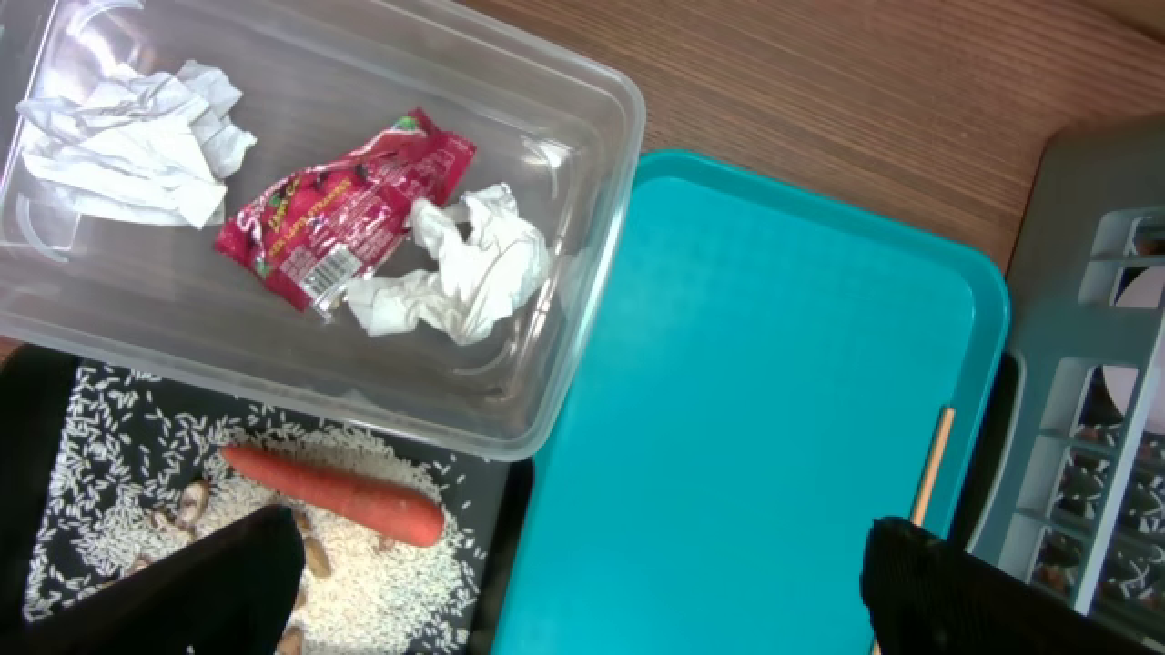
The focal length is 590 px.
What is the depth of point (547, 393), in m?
0.274
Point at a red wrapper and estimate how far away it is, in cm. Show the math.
Location: (317, 230)
Edges: (263, 280), (432, 123)
Size in the image = √((432 − 263)² + (280 − 123)²) = 231 px
Physical size ≈ 12.2 cm
Distance = focal length × physical size ÷ size in the image = 590 × 12.2 ÷ 231 = 31.2 cm
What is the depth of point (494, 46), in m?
0.262
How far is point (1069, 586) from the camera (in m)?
0.343
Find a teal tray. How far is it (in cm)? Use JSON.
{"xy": [803, 321], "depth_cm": 40.1}
